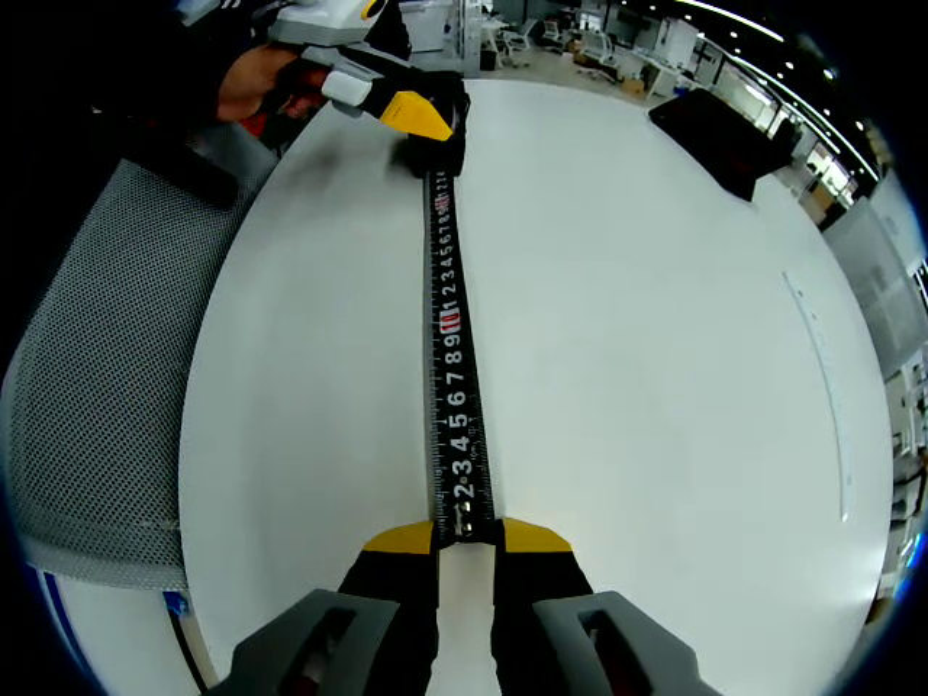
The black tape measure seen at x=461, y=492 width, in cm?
2.3 cm.

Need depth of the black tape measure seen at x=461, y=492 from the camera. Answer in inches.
4.5 in.

